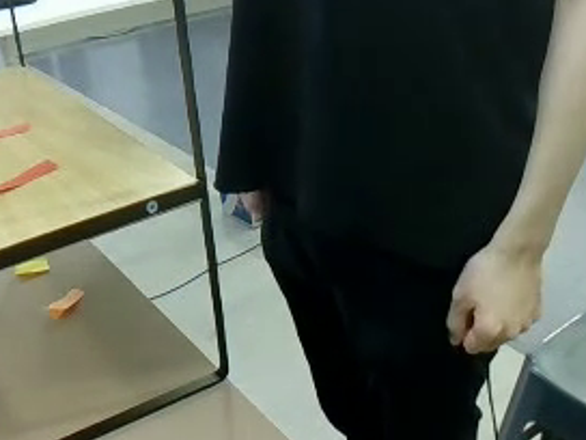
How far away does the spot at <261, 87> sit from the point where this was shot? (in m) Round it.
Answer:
0.73
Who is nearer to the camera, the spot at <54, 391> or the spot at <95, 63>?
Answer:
spot at <54, 391>
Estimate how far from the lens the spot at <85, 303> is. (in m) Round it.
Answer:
0.67
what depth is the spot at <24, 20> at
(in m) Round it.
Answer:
1.83
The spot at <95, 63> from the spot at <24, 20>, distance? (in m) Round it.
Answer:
2.31
